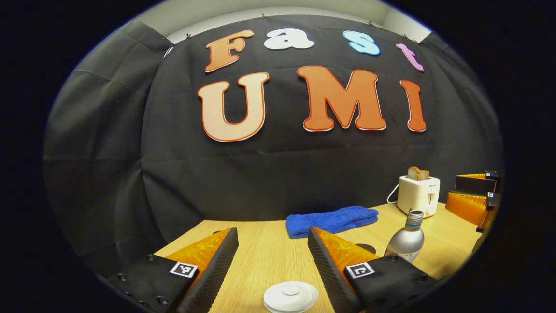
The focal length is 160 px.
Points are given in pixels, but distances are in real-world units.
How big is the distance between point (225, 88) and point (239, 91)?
0.235ft

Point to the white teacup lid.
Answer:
[291, 296]

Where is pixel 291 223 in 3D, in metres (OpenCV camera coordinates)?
(0.054, 0.288, 0.537)

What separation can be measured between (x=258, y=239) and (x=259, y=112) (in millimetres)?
541

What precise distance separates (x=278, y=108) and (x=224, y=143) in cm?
26.7

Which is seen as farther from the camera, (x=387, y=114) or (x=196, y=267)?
(x=387, y=114)

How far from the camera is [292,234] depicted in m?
0.465

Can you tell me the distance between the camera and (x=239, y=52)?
0.583m

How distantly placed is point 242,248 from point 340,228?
34.2 centimetres

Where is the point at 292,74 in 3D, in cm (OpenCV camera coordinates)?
(6.4, -38.9, 56.2)

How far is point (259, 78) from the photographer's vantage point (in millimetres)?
570

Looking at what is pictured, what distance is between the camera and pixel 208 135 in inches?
23.94

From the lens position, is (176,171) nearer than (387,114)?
No

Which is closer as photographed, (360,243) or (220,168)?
(360,243)

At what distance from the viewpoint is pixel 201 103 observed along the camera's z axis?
0.613 meters

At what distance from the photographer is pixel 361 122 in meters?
0.527

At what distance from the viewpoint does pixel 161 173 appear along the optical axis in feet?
1.810

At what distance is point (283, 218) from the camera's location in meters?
0.632
